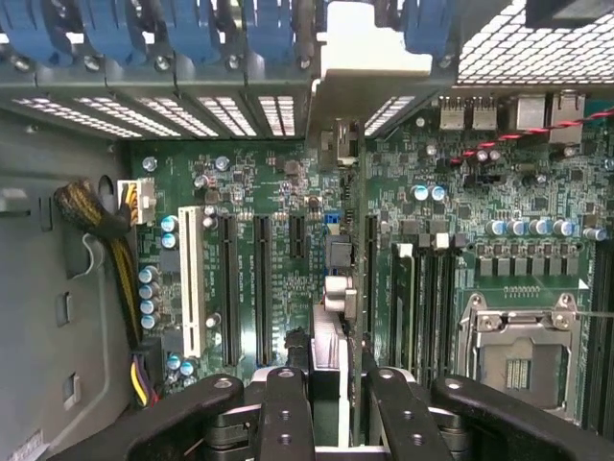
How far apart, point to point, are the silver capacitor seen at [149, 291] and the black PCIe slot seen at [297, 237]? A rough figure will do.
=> Roughly 91 mm.
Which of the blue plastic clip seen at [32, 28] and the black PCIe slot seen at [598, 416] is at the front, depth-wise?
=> The blue plastic clip.
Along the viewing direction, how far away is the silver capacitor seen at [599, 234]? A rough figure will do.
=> Roughly 218 mm.
